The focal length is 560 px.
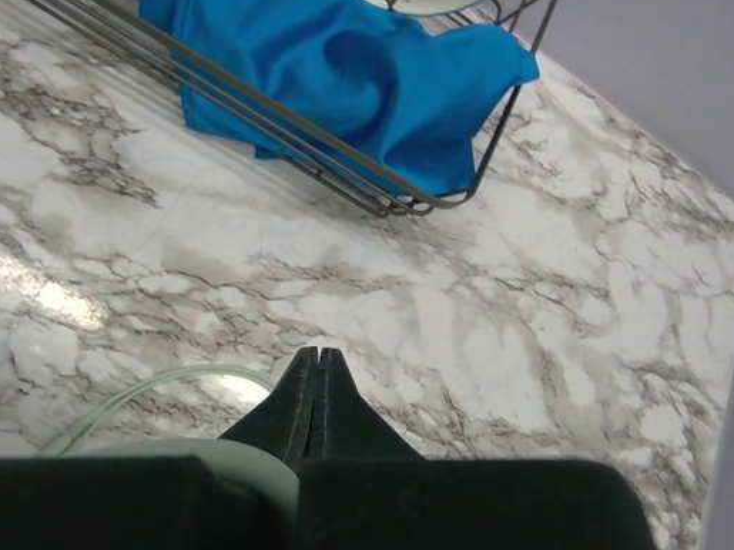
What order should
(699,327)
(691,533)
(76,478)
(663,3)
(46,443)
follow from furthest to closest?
(699,327) > (691,533) > (663,3) > (46,443) > (76,478)

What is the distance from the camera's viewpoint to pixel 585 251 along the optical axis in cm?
53.2

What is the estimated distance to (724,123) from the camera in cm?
55.1

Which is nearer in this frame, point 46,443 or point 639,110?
point 46,443

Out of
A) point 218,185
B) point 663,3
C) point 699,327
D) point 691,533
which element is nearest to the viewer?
point 218,185

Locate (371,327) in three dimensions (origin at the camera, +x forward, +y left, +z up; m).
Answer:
(0.436, -0.003, -0.040)

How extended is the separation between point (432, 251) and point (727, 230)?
1.196ft

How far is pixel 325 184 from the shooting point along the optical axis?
1.443 feet

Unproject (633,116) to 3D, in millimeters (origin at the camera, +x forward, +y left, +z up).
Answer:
(585, -273, 163)

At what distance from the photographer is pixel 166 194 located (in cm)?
39.4

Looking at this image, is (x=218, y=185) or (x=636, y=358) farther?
(x=636, y=358)

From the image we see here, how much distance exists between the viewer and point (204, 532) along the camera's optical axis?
1.60 inches

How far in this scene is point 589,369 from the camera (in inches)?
20.05

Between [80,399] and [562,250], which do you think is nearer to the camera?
[80,399]

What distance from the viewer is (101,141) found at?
383 millimetres

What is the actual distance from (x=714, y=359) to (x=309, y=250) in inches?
17.00

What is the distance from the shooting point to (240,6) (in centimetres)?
33.9

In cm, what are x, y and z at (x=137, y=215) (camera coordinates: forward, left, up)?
(38.3, 16.0, 4.1)

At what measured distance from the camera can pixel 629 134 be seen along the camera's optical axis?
1.913ft

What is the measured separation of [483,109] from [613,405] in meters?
0.312

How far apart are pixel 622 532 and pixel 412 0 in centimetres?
47.9

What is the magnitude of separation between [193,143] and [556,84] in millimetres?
359

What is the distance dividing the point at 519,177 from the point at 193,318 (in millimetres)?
316
